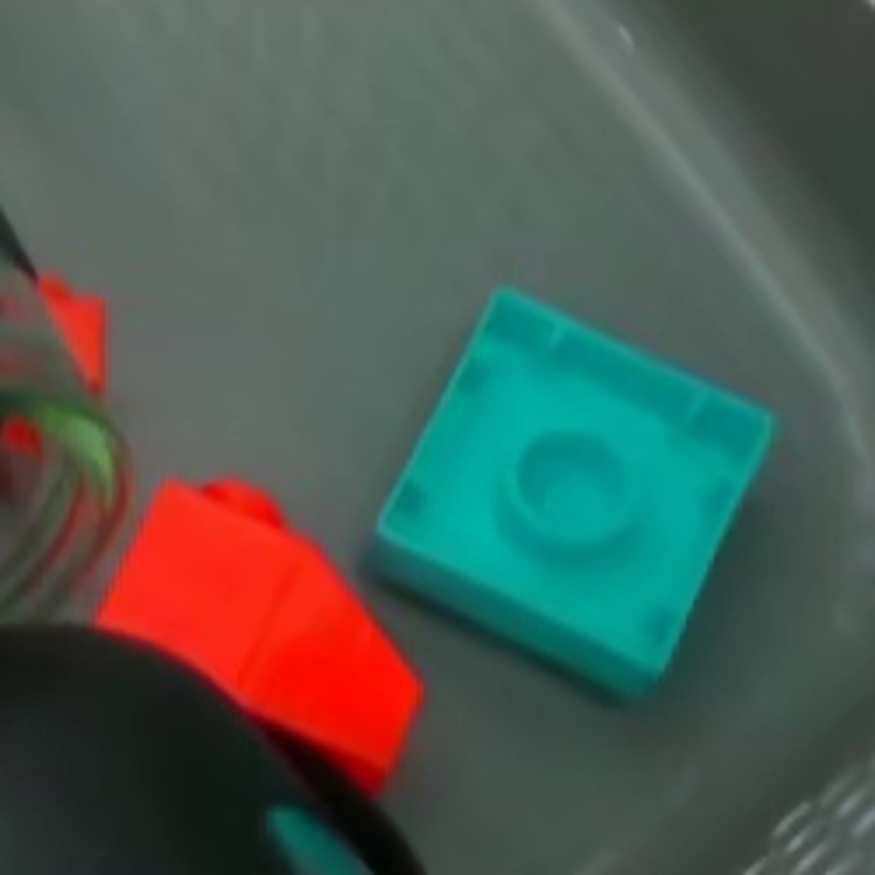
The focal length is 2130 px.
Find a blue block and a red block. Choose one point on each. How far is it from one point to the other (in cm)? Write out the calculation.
Blue block: pixel (568, 491), depth ≈ 22.1 cm
Red block: pixel (218, 586), depth ≈ 20.5 cm
Offset across the image ≈ 3.8 cm
Depth offset = 22.1 - 20.5 = 1.6 cm
Total distance = √(offset across the image² + depth offset²) = √(3.8² + 1.6²) = 4.1 cm
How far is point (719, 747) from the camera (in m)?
0.218
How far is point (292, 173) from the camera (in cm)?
23.9
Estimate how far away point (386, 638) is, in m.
0.221
